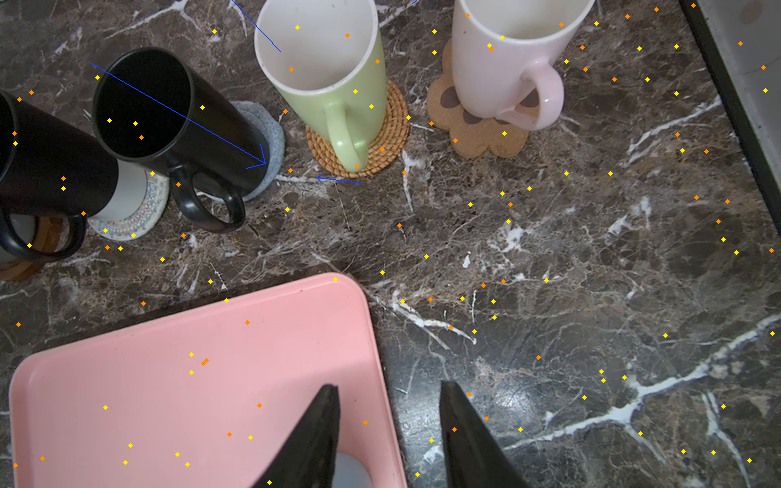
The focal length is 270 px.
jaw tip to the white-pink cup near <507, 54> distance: 0.187 meters.
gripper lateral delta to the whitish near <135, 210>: Left: 0.274 meters.
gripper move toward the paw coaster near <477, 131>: Right: 0.082 meters / up: 0.059 meters / forward: 0.215 meters.
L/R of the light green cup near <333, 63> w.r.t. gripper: Left.
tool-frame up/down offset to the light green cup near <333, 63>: Up: 0.112 meters.
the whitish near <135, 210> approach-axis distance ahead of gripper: 0.211 meters.
